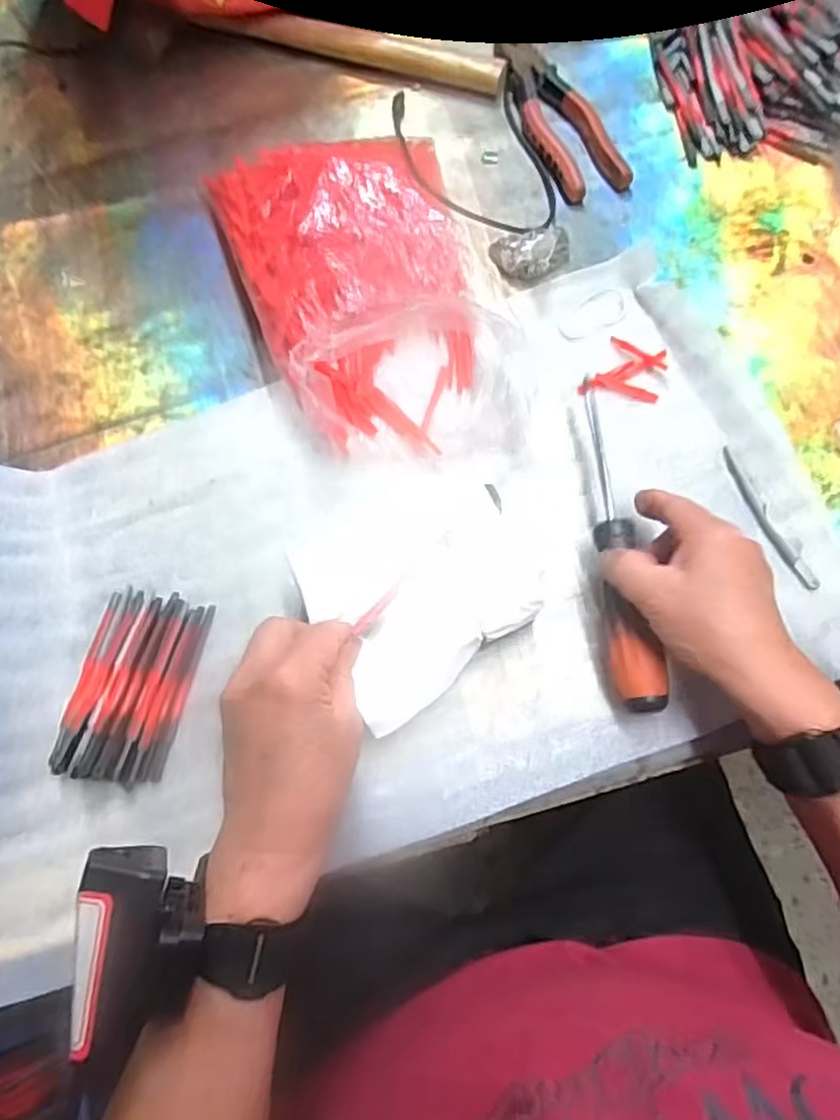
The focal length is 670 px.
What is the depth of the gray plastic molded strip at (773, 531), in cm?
42.1
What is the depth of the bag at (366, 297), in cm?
45.3
